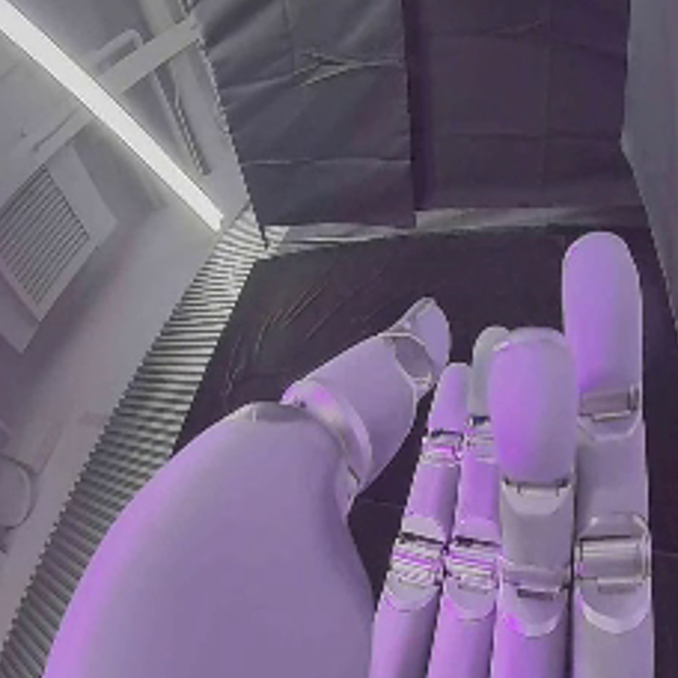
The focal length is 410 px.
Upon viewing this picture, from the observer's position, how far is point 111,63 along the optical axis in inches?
61.63

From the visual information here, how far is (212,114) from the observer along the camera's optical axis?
234.1 cm

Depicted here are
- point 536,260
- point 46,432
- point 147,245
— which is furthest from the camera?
point 147,245

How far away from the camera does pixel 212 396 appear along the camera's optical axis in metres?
1.129

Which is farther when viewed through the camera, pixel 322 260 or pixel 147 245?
pixel 147 245

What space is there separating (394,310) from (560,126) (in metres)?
0.603

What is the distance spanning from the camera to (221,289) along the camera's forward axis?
142.8 centimetres

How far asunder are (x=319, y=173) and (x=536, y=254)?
63.9 centimetres

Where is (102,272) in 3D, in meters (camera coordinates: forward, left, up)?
(1.689, 1.057, 0.291)

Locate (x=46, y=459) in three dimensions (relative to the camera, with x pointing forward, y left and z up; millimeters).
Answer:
(1354, 1182, -317)

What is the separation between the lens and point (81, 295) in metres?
1.605

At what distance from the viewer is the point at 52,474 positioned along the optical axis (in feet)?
4.401

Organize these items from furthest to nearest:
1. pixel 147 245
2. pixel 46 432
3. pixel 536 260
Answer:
pixel 147 245 > pixel 46 432 > pixel 536 260

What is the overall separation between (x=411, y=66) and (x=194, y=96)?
5.788ft

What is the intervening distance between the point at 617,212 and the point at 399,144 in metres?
0.629

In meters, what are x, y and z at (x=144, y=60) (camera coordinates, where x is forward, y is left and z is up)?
(1.645, 0.858, 1.055)

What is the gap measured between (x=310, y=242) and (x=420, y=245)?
0.383 m

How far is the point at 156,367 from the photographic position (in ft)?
4.465

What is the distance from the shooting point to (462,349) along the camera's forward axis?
0.902 metres

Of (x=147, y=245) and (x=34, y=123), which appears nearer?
(x=34, y=123)

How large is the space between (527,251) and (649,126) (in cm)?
58.4

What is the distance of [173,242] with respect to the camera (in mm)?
1936
